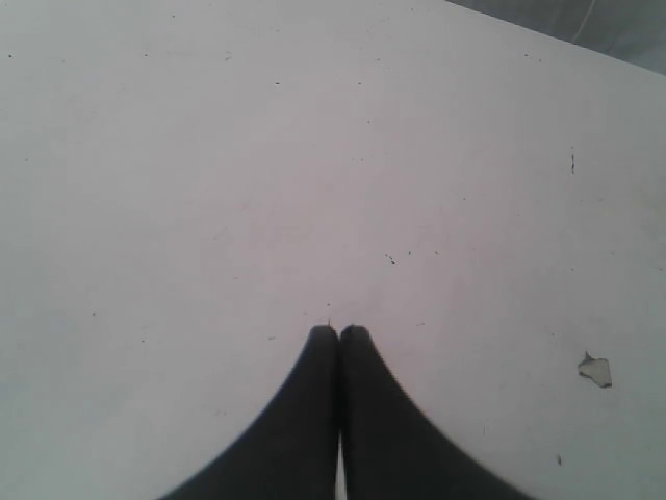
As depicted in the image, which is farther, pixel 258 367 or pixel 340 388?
pixel 258 367

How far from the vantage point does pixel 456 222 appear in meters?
0.38

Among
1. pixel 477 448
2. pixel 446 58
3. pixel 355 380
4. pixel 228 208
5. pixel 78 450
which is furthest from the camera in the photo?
pixel 446 58

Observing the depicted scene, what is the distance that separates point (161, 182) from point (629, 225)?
1.200 ft

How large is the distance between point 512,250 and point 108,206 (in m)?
0.28

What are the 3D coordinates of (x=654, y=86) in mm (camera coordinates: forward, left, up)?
(612, -382, 165)

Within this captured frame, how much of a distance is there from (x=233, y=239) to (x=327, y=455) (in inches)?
10.47

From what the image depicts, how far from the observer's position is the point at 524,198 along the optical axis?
1.367ft

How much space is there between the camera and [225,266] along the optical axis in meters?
0.31

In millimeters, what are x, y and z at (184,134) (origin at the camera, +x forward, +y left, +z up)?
(388, 110, 69)

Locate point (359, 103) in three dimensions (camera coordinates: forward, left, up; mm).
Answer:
(464, -26, 112)

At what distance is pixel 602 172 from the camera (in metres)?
0.47

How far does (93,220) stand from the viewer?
1.035 ft

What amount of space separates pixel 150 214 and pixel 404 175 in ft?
0.63

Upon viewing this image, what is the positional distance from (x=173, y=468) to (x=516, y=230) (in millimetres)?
283

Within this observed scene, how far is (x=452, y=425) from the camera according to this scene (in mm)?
271

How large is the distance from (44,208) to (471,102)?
0.38m

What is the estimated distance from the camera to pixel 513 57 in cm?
59.0

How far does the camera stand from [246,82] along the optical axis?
0.45 meters

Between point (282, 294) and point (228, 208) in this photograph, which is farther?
point (228, 208)

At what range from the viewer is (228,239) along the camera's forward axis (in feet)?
1.07

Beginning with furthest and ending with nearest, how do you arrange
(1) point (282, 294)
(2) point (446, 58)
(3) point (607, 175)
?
(2) point (446, 58) → (3) point (607, 175) → (1) point (282, 294)

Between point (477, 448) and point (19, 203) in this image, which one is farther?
point (19, 203)
